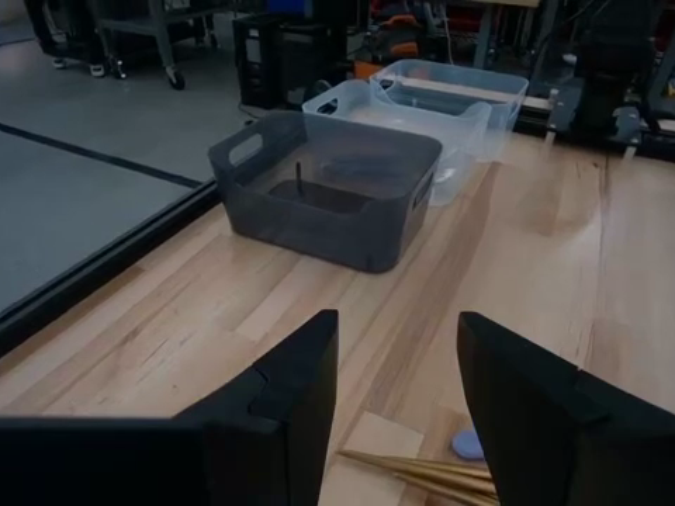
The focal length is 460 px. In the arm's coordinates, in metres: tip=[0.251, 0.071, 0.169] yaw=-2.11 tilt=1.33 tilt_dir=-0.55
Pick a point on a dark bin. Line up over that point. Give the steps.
Dark bin: pixel (324, 177)
Spot straight below the gripper: below the picture
Error right in the picture ≈ -0.049 m
Error up in the picture ≈ 0.410 m
Picture right, in the arm's axes = (cos(yaw), sin(yaw)) = (cos(-2.11), sin(-2.11)) = (-0.513, -0.858)
Picture up, in the arm's axes = (-sin(yaw), cos(yaw)) = (0.858, -0.513)
Move = error right × picture right + error up × picture up = -0.049 × (-0.513, -0.858) + 0.410 × (0.858, -0.513) = (0.377, -0.168) m
Goal = tip + move = (0.251, 0.071) + (0.377, -0.168) = (0.628, -0.097) m
Distance to move = √(0.377² + (-0.168)²) = 0.413 m
Lined up before the move (within 0.02 m)? 0.413 ≥ 0.02, so no
